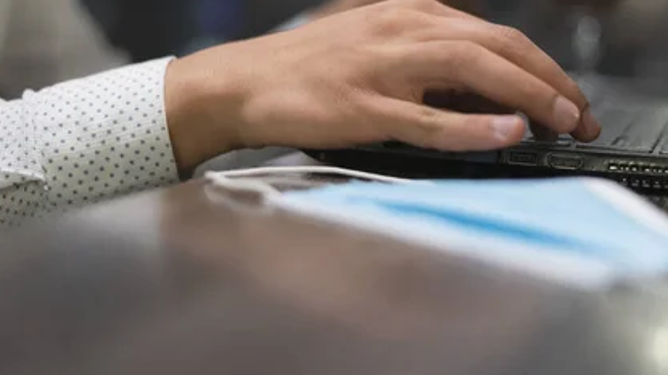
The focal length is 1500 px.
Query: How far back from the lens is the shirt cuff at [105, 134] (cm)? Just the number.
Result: 63.9
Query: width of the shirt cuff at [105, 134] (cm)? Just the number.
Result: 5.7
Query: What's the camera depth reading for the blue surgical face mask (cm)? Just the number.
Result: 48.9
